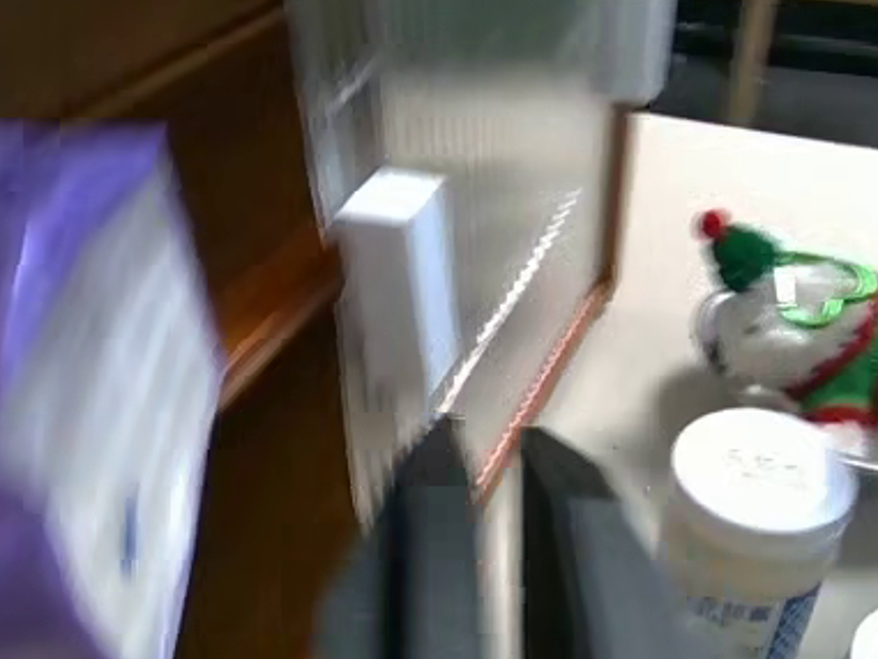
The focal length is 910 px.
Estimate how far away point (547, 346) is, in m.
0.460
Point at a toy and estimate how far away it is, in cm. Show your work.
Position in the image: (814, 330)
Opposite edges: (785, 403), (870, 272)
Size in the image = √((870 - 785)² + (403 - 272)²) = 156 px
Real size ≈ 7.3 cm
Distance from the camera = focal length · real size / size in the image = 910 · 7.3 / 156 = 42.6 cm
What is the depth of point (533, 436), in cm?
10.7
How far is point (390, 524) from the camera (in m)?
0.092
